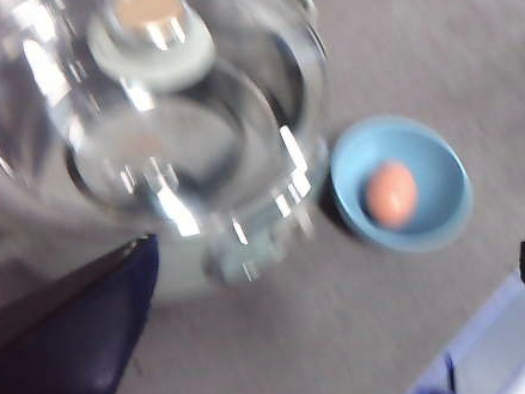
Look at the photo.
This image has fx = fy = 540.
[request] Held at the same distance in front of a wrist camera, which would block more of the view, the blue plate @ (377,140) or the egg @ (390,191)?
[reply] The blue plate.
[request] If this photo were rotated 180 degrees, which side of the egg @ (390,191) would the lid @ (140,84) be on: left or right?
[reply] Right.
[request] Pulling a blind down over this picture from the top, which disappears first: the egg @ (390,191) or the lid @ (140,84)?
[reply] The lid.
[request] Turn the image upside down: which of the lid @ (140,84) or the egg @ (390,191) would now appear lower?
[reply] The lid.
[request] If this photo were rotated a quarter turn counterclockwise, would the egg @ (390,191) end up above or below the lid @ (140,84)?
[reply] Above.
